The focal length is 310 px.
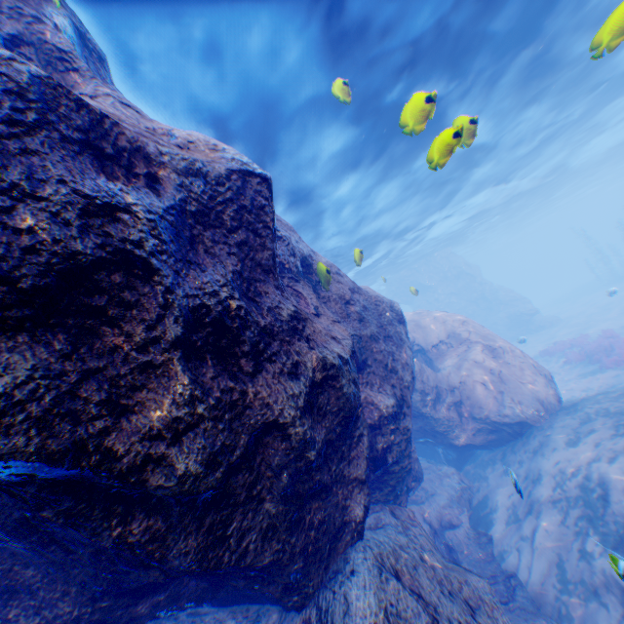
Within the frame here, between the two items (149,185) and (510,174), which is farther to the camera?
(510,174)

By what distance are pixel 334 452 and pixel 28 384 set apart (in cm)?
323

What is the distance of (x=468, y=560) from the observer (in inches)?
297

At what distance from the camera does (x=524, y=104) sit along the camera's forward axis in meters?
14.4

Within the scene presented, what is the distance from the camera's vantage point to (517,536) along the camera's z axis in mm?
7141

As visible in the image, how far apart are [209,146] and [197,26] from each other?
384 cm

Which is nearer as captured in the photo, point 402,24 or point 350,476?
point 350,476

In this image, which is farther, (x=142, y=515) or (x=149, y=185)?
(x=149, y=185)

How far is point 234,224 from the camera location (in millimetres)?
3504

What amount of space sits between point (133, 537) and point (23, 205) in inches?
96.1

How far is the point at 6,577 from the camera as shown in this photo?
3160mm

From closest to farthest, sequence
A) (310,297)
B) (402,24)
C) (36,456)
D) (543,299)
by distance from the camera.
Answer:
1. (36,456)
2. (310,297)
3. (402,24)
4. (543,299)

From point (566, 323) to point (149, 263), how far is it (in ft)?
118

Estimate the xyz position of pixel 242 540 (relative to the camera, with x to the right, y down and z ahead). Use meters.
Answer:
(-0.64, 2.11, 2.88)

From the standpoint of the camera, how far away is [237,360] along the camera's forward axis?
2.95 m

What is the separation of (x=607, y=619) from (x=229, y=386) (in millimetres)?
6749

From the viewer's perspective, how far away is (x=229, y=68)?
691 centimetres

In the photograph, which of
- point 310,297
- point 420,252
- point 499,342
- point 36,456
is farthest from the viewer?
point 420,252

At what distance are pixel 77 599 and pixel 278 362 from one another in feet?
10.3

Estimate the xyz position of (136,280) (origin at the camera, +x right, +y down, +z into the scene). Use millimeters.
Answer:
(-1336, -241, 2369)

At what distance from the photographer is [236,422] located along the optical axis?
2.77 m

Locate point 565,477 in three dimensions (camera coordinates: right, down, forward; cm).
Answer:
(572, 373, 705)

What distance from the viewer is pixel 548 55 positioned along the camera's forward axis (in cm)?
1174
